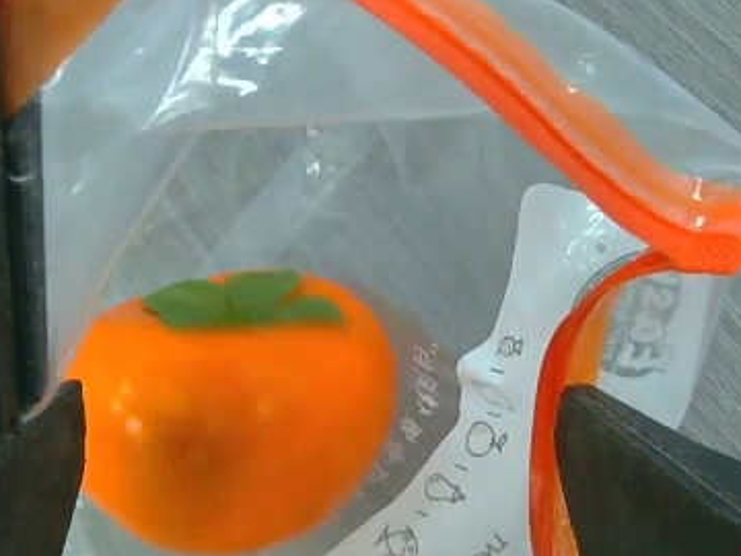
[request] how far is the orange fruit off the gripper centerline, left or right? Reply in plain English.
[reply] Close to 1.6 cm left.
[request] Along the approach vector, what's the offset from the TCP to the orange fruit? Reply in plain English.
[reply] 1.3 cm forward.
